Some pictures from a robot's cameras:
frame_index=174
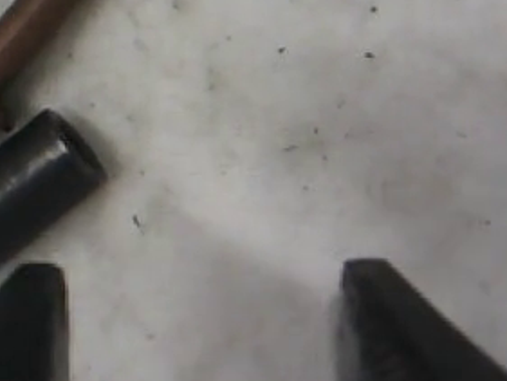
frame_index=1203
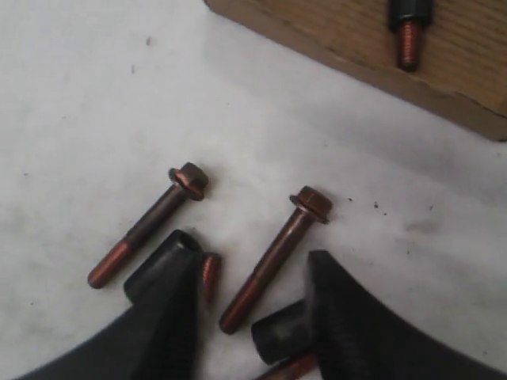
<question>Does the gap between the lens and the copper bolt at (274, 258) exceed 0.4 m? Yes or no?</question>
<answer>no</answer>
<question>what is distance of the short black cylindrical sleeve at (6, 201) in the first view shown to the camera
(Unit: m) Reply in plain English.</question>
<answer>From where the picture was taken, the short black cylindrical sleeve at (6, 201) in the first view shown is about 0.159 m away.</answer>
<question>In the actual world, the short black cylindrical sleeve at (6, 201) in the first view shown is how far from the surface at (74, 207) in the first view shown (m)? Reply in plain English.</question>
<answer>The short black cylindrical sleeve at (6, 201) in the first view shown and the surface at (74, 207) in the first view shown are 0.013 m apart.</answer>
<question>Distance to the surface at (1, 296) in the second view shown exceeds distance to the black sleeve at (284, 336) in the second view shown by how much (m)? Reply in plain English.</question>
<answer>The surface at (1, 296) in the second view shown is more remote from the camera than the black sleeve at (284, 336) in the second view shown by 0.038 m.</answer>
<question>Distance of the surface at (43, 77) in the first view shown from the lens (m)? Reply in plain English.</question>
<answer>The camera is separated from the surface at (43, 77) in the first view shown by 0.172 m.</answer>
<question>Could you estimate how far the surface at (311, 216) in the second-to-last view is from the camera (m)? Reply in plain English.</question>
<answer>From the lens, the surface at (311, 216) in the second-to-last view is about 0.175 m away.</answer>
